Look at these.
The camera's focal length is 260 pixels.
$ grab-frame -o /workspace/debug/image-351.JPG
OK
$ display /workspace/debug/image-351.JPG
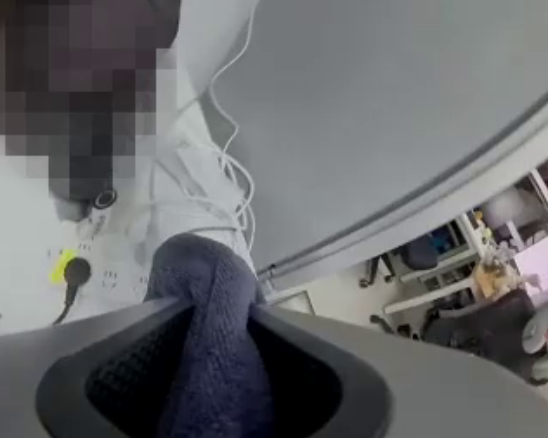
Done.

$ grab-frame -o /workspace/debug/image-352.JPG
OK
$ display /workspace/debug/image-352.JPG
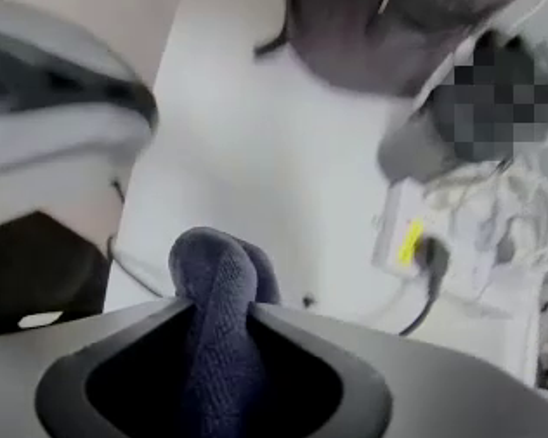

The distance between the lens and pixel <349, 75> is 291 millimeters.
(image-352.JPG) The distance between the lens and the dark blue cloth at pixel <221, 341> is 93 millimeters.
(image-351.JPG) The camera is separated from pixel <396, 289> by 2236 millimeters.
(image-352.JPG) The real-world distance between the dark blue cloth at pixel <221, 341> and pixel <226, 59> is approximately 314 millimeters.
